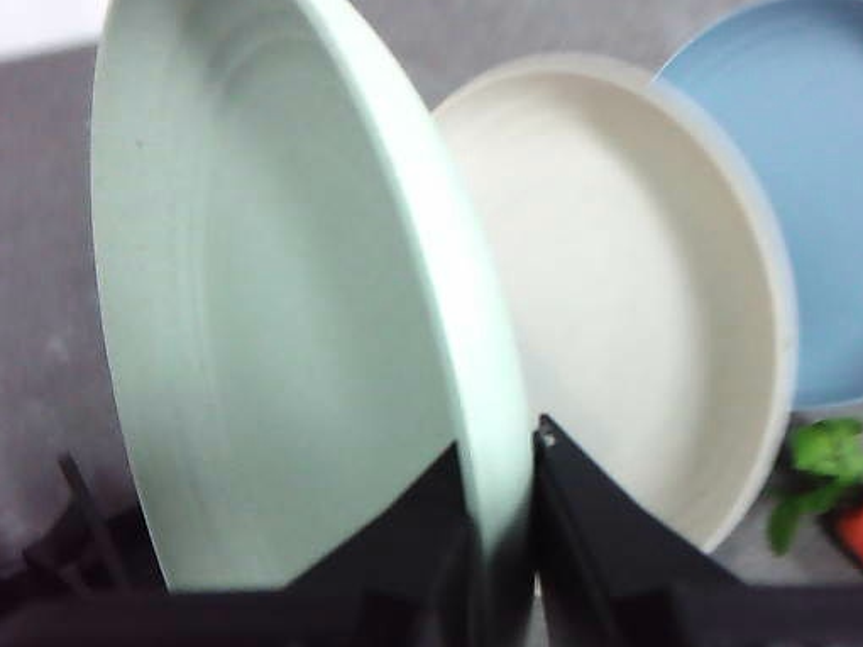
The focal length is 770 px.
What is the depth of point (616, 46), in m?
0.63
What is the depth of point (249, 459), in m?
0.22
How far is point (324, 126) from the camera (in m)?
0.16
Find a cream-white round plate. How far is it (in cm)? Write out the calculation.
Pixel: (633, 232)
Opposite edges: (568, 56), (725, 531)
Size in pixels = sqrt((725 - 568)^2 + (531 - 56)^2) = 500 px
True size: about 17.3 cm
Distance = focal length * true size / size in pixels = 770 * 17.3 / 500 = 26.6 cm
